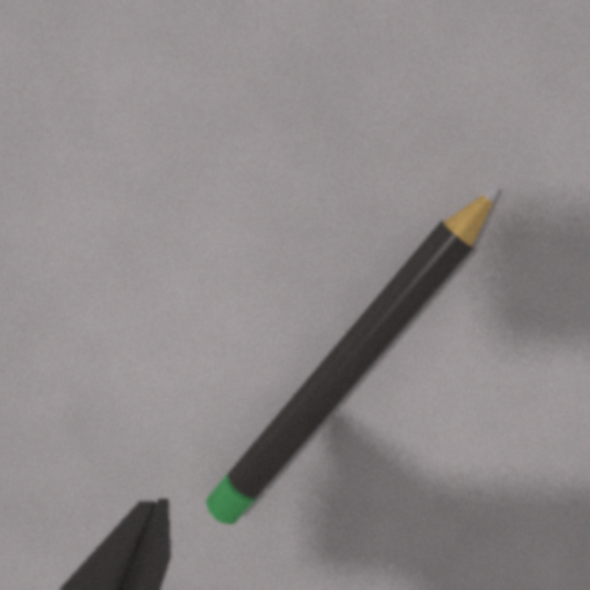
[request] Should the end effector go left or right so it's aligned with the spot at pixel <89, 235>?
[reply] I'm going with left.
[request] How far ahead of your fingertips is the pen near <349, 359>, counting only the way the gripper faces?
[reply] Roughly 6.6 centimeters.
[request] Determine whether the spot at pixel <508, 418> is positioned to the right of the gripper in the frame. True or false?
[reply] True.
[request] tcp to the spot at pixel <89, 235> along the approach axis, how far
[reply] Roughly 7.4 centimeters.
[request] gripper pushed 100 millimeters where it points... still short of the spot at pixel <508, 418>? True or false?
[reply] False.
